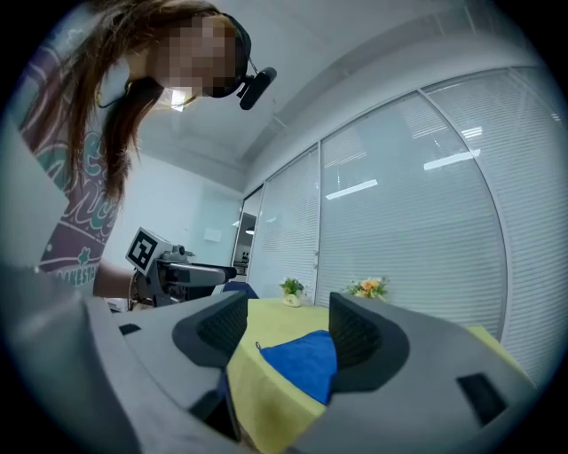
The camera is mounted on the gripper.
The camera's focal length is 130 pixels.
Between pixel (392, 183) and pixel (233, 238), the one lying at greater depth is pixel (233, 238).
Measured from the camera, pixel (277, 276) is 1.22 meters away.
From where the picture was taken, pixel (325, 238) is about 0.94 meters away.
